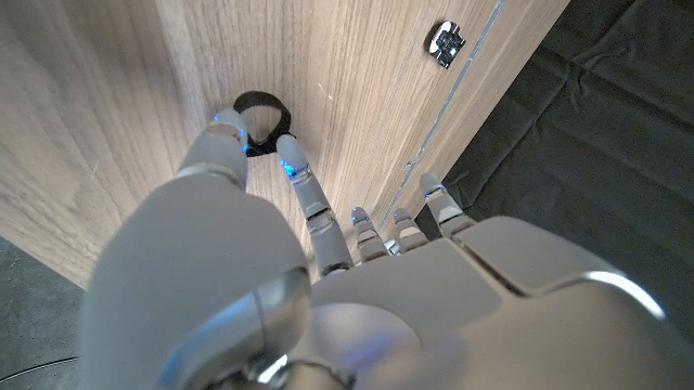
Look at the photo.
> Which sits closer to the camera, the spot at pixel (598,62) or the spot at pixel (79,173), in this frame? Answer in a sentence.
From the camera's viewpoint, the closer of the spot at pixel (598,62) and the spot at pixel (79,173) is the spot at pixel (79,173).
> Going by depth from the camera, is the spot at pixel (527,141) the nearer one relative to the spot at pixel (423,122)?
no
> Distance between the spot at pixel (345,171) and the spot at pixel (598,62) please
(in centimeters) Answer in a sentence.
A string stretched from the spot at pixel (345,171) to the spot at pixel (598,62) would measure 51.3 cm.
